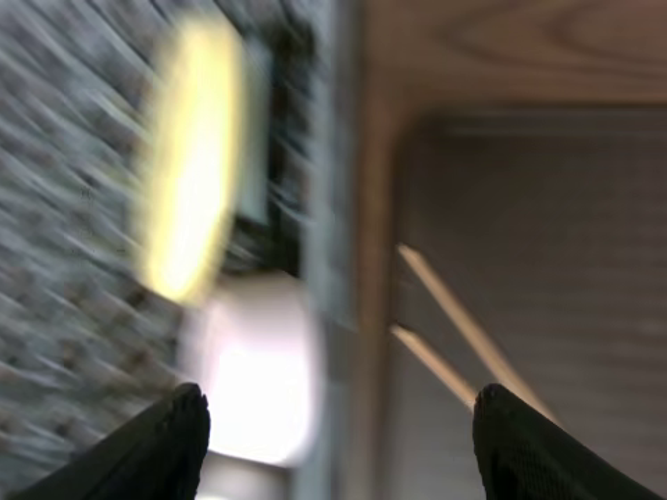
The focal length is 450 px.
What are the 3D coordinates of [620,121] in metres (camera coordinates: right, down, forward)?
(0.226, -0.101, 0.353)

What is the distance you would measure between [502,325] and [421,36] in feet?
0.85

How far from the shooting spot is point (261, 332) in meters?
0.26

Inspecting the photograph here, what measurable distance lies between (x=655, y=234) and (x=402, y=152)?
20.1 cm

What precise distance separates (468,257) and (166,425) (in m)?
0.31

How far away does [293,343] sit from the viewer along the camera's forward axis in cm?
25.6

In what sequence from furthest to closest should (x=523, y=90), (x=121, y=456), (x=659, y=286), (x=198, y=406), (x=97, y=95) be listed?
(x=97, y=95)
(x=523, y=90)
(x=659, y=286)
(x=198, y=406)
(x=121, y=456)

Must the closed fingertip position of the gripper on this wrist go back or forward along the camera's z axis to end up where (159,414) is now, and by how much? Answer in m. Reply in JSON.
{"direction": "back", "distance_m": 0.019}

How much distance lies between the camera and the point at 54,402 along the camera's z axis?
1.259ft

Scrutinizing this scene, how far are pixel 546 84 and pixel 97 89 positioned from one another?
398 millimetres

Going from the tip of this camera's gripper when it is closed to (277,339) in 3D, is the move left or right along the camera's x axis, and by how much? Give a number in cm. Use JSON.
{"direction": "left", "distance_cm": 3.1}

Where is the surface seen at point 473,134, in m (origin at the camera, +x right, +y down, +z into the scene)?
(0.115, -0.096, 0.373)

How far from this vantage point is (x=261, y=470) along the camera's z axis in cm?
27.0

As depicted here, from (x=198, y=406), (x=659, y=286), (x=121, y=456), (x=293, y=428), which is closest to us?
(x=121, y=456)

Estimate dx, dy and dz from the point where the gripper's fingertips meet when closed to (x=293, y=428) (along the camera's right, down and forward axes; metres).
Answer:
(-0.021, 0.064, 0.152)

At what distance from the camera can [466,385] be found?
1.105 ft

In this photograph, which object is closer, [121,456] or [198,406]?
[121,456]

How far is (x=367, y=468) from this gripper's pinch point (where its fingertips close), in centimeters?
27.5

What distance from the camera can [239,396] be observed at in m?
0.26

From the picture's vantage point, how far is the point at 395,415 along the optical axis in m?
0.34

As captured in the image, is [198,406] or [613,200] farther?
[613,200]

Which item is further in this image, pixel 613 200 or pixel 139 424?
pixel 613 200

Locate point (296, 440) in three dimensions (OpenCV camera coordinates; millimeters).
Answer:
(-20, 105, 248)

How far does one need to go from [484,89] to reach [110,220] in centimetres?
34.5

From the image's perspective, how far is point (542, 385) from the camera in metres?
0.33

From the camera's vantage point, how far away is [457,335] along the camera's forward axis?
0.34 meters

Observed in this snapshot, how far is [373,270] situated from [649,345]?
0.676ft
